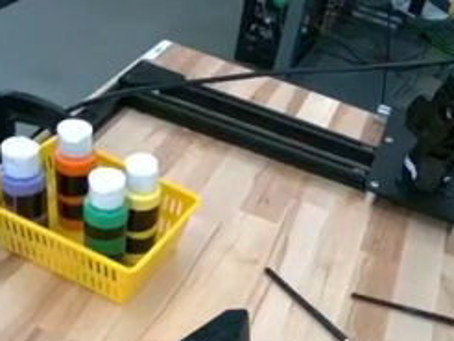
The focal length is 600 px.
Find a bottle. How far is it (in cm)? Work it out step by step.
Position in the image: (24, 179)
Edge pixels: (23, 137), (23, 216)
Span in the image = 216 − 137 = 79 px
True span ≈ 6.3 cm
Depth = focal length × true span ÷ span in the image = 600 × 6.3 ÷ 79 = 47.8 cm
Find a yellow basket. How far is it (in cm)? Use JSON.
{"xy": [45, 246], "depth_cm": 47.3}
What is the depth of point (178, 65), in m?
0.81
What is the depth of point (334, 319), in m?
0.54
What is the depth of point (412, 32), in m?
2.92
